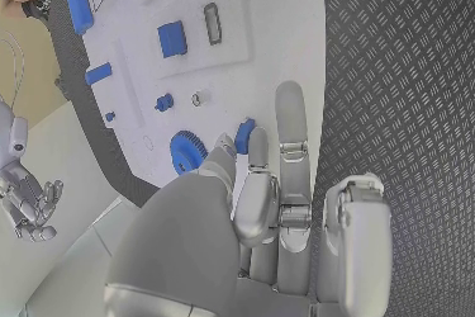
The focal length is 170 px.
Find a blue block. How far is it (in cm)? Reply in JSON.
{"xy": [172, 42], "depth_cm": 11.7}
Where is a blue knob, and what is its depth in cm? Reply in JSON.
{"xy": [166, 100], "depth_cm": 17.6}
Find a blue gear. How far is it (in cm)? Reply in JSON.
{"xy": [188, 151], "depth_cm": 18.8}
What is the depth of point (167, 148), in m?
0.237
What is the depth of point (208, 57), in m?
0.124
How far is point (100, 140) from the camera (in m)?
0.438
